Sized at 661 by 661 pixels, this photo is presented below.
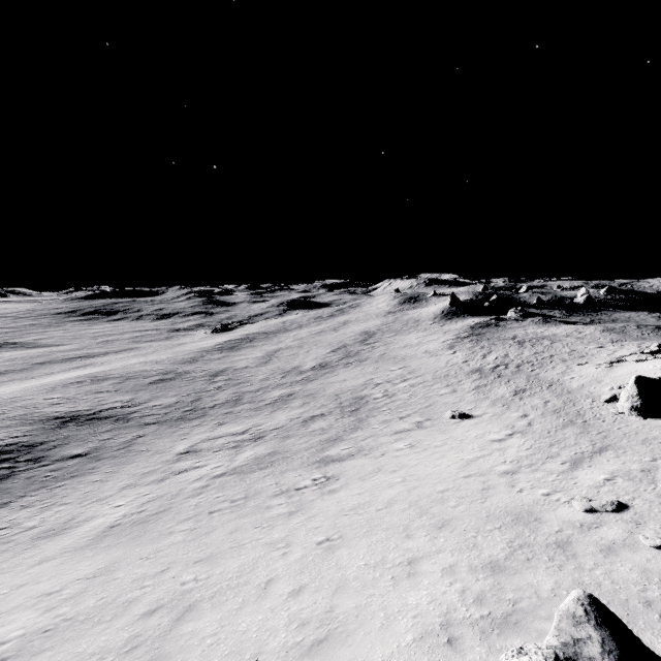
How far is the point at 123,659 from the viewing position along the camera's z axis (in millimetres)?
7770

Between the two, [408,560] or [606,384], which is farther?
[606,384]

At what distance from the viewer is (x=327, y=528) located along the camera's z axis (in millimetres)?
12242

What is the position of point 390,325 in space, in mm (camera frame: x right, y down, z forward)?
(13540, -1042, 74062)

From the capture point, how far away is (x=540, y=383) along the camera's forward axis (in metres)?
27.7

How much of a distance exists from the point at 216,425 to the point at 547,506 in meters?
26.0

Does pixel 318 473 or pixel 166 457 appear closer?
pixel 318 473

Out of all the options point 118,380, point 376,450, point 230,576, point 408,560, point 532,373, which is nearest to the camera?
point 408,560

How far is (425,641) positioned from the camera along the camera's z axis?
6734 mm

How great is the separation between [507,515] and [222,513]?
1170 centimetres

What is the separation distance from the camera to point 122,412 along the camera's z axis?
112 feet

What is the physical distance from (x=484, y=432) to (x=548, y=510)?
983cm

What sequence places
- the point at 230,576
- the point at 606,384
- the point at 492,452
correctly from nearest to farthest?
the point at 230,576 → the point at 492,452 → the point at 606,384

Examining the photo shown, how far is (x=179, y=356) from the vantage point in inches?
2594

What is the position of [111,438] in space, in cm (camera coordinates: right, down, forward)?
(-1847, 908, 2781)

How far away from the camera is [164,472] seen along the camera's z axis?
21703mm

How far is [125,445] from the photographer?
86.7 ft

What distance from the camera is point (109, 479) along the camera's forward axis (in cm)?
2123

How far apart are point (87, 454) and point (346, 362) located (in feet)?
104

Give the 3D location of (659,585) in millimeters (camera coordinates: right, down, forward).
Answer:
(7255, 5615, 7289)

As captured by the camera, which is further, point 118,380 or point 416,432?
point 118,380

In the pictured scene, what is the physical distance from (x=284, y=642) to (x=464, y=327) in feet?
193

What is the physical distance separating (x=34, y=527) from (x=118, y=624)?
472 inches
